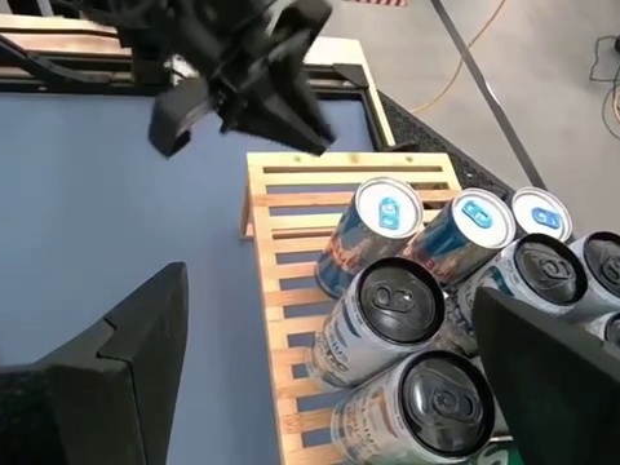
From the camera's viewpoint, the closer of the spot at pixel (x=452, y=66) and the spot at pixel (x=63, y=51) is the spot at pixel (x=63, y=51).
As far as I can tell, the spot at pixel (x=361, y=345) is 24.3 cm from the camera.
From the viewpoint of this photo, the spot at pixel (x=43, y=136) is 59.9 cm away.
Relative to the camera, the spot at pixel (x=181, y=70) sits at a depth of 68.6 cm.
The spot at pixel (x=496, y=131) appears at a camera distance of 212.7 cm.
The distance from the spot at pixel (x=361, y=345) to the spot at pixel (x=494, y=61) is 266.3 cm.
The camera sees the spot at pixel (x=494, y=61) at a depth of 243.7 cm.
